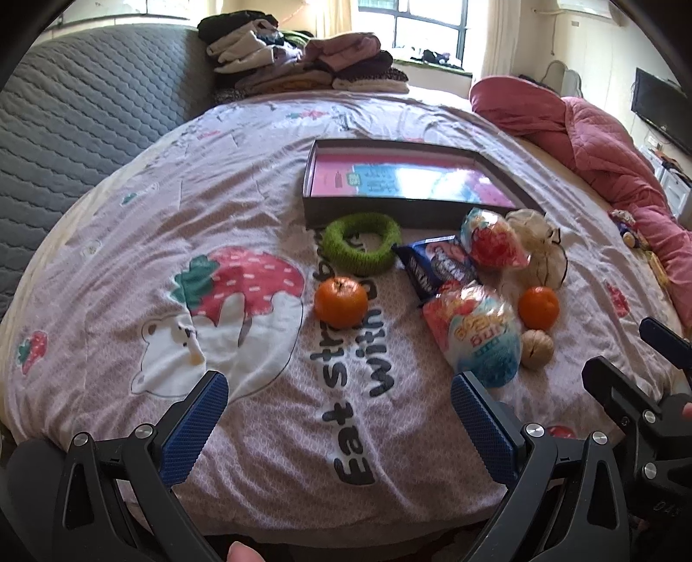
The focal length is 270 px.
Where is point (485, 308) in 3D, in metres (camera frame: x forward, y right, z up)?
(0.141, 0.085, -0.007)

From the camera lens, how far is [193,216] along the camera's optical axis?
0.284m

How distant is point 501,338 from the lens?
131mm

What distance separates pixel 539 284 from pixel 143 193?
0.549 m

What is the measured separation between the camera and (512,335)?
134mm

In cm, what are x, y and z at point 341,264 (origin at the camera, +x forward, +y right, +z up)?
(21.4, -0.1, 2.6)

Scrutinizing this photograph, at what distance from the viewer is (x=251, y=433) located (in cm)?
14.1

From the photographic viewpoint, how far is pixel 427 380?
16.0 centimetres

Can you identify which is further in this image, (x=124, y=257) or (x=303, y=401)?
(x=124, y=257)

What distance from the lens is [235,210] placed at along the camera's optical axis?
29.2 centimetres

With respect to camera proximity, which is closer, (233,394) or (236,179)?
(233,394)

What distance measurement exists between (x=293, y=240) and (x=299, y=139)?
30.6 centimetres

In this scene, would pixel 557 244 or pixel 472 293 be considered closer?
pixel 472 293

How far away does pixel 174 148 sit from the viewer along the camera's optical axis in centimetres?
47.7

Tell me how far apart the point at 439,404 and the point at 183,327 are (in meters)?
0.194

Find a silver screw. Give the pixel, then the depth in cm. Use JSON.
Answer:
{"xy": [144, 431], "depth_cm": 5.9}

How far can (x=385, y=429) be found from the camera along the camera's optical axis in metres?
0.143

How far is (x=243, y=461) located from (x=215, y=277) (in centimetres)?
14.9
